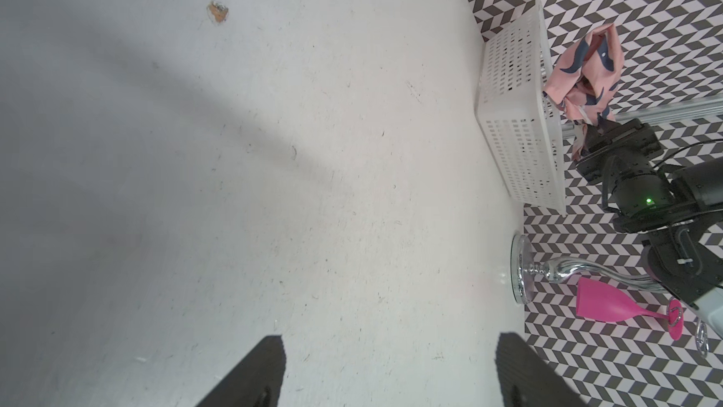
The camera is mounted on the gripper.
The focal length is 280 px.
### how far away is the white perforated basket located at <519, 117> from the camera in this shot
Use inches. Roughly is fine. Just the number.
18

### Is the gripper currently to the right of the white perforated basket located at <519, 117>, so that it must move left?
No

